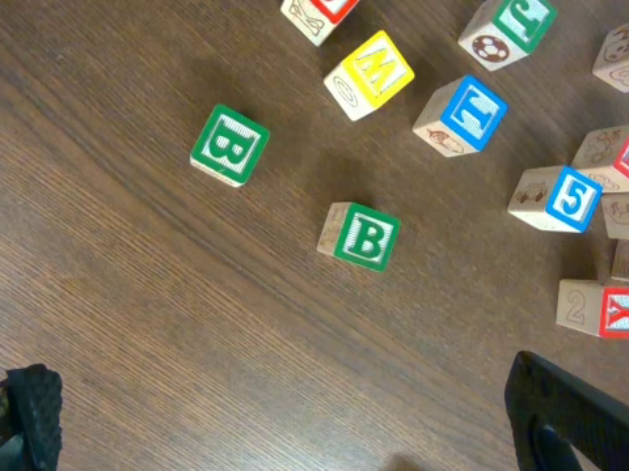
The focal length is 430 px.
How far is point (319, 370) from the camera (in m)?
0.253
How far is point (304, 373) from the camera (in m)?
0.252
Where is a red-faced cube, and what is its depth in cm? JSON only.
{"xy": [620, 156], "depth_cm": 24.3}
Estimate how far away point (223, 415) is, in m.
0.245
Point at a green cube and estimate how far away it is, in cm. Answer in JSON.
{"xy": [358, 236], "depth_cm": 22.1}
